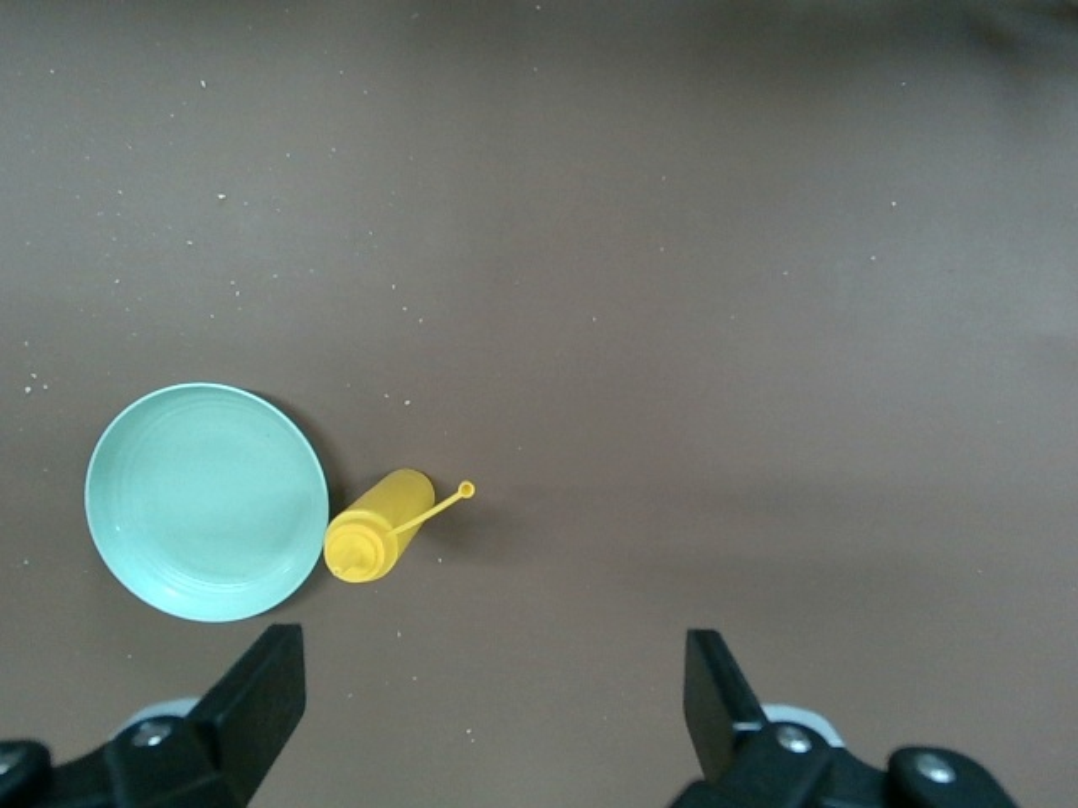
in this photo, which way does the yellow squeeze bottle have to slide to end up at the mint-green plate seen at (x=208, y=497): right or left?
left
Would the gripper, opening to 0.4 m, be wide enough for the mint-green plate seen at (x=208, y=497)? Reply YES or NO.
YES
